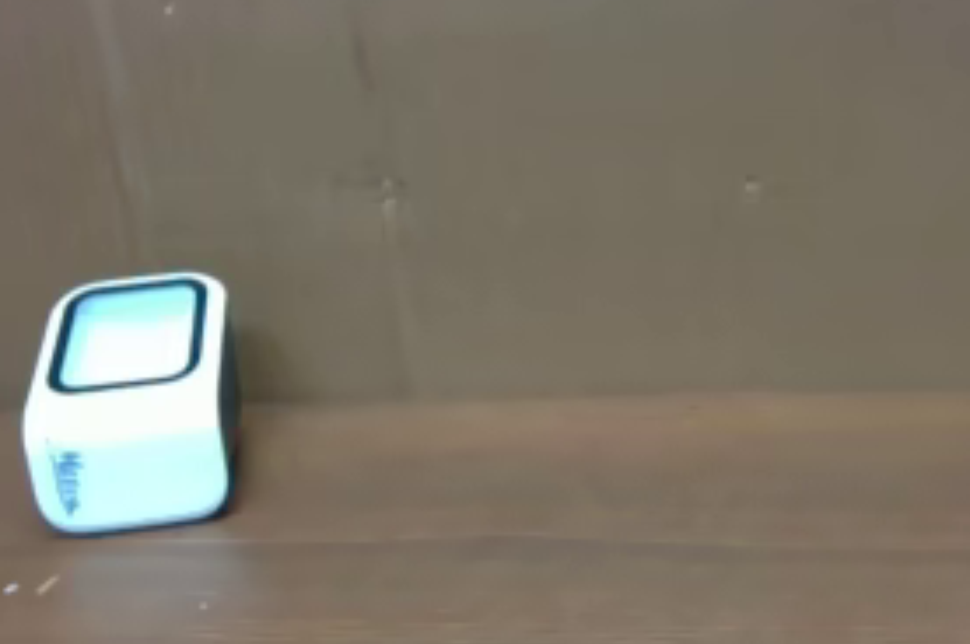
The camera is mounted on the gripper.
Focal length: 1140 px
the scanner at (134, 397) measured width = 9.4 centimeters
